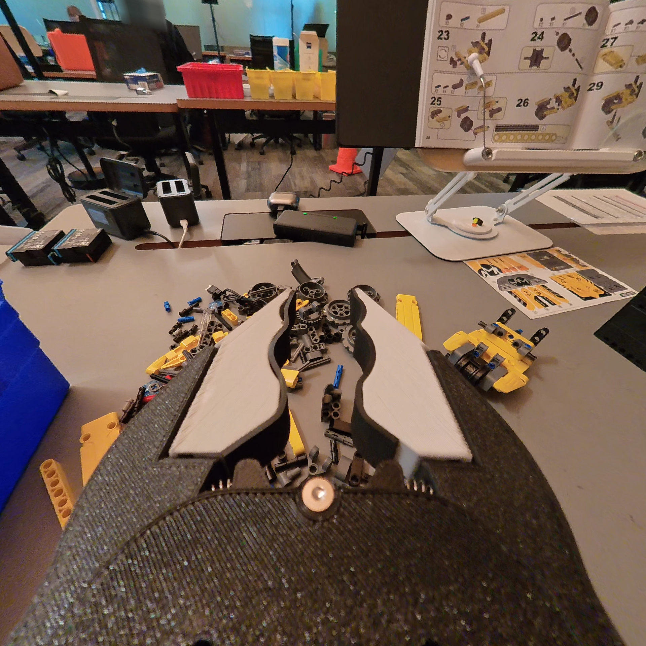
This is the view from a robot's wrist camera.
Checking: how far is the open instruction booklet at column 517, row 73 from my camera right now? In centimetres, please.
28.5
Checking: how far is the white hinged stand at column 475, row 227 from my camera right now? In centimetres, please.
45.8
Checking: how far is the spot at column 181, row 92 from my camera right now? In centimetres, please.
143.6
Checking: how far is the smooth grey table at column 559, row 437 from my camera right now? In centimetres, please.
22.0
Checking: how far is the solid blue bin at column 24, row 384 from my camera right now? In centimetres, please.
18.6
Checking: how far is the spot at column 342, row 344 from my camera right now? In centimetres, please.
28.1
